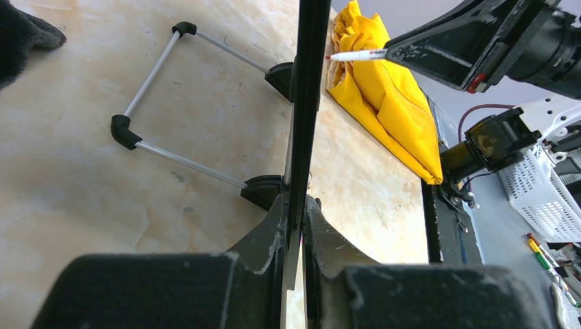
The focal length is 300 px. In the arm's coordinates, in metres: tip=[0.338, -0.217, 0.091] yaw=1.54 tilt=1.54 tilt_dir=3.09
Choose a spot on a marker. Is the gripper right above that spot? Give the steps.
Marker: pixel (366, 55)
Where the gripper would land: (224, 255)
Error right in the picture: about 0.079 m
Error up in the picture: about 0.193 m
Picture right, in the arm's axes = (cos(yaw), sin(yaw)) = (cos(1.54), sin(1.54)) = (0.031, 1.000)
Picture up, in the arm's axes = (-sin(yaw), cos(yaw)) = (-1.000, 0.031)
Move = error right * picture right + error up * picture up = 0.079 * (0.031, 1.000) + 0.193 * (-1.000, 0.031) = (-0.191, 0.085) m
New position = tip + move = (0.338, -0.217) + (-0.191, 0.085) = (0.147, -0.132) m
Length of the move = sqrt((-0.191)^2 + 0.085^2) = 0.209 m
Lined up (within 0.02 m)? 0.209 >= 0.02, so no
